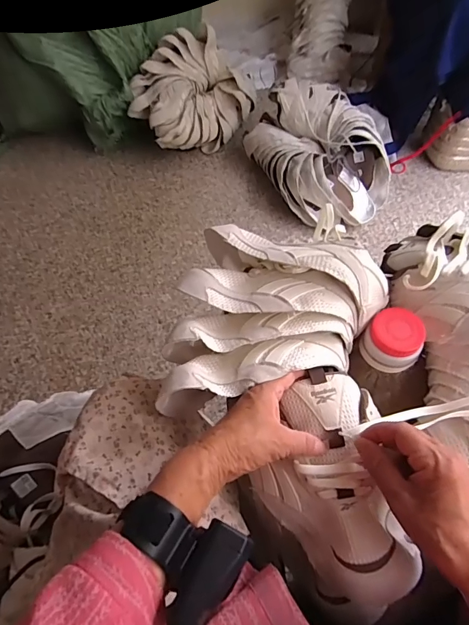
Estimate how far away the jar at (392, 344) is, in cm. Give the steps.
Edges: (359, 340), (425, 340)
Physical size ≈ 7.6 cm
Size in pixels = 425 - 359 = 66 px
Focal length ≈ 400 px
Depth = focal length · physical size / size in pixels = 400 · 7.6 / 66 = 46.1 cm
